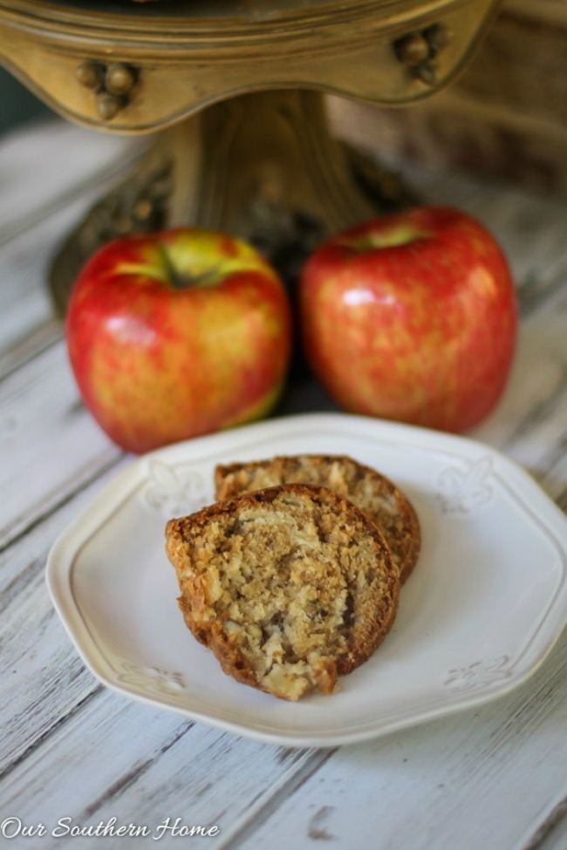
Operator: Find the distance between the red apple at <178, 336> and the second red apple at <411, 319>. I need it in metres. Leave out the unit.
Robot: 0.084
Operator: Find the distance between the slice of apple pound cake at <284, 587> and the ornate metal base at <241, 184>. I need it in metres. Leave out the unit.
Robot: 0.212
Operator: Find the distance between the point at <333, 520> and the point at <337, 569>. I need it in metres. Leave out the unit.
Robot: 0.017
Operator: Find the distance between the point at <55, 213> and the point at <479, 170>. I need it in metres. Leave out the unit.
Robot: 0.207
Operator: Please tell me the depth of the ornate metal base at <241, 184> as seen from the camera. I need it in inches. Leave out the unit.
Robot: 24.4
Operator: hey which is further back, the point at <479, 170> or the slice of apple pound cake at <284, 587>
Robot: point at <479, 170>
